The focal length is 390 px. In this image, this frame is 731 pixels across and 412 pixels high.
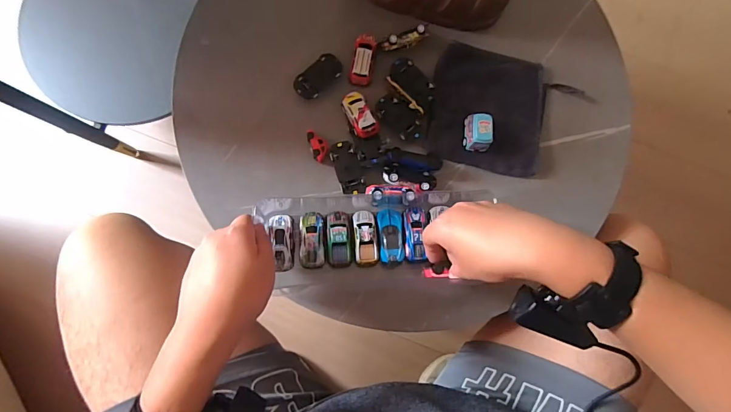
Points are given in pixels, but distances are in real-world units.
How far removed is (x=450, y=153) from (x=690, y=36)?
38.65 inches

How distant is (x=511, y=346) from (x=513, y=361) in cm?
2.1

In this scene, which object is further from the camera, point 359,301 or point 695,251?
point 695,251

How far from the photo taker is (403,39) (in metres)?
0.48

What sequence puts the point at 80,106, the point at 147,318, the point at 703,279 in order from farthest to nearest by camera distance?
the point at 703,279
the point at 80,106
the point at 147,318

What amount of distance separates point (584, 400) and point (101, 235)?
59.6 cm

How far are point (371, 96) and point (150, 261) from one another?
0.34 metres

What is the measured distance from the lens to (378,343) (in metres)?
0.83

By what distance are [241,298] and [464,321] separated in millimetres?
273

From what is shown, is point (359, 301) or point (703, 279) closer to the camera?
point (359, 301)

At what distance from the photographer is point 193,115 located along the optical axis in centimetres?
47.8

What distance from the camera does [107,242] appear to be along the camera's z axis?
0.46 metres

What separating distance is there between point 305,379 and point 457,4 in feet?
1.67

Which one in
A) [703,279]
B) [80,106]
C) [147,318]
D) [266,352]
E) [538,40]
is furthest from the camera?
[703,279]

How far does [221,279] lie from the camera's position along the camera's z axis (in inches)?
13.06

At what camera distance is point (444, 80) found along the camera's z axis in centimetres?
49.8

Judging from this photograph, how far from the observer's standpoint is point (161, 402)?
296mm

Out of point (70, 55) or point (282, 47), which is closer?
point (282, 47)

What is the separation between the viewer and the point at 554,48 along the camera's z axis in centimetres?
51.7

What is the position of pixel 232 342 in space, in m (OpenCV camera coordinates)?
(-0.111, 0.114, 0.325)

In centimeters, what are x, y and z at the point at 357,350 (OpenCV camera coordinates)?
(-1.6, 30.6, 82.4)

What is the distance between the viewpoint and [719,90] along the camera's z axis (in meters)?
1.01

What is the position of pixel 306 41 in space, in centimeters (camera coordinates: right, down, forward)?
(-7.7, -21.5, 50.9)
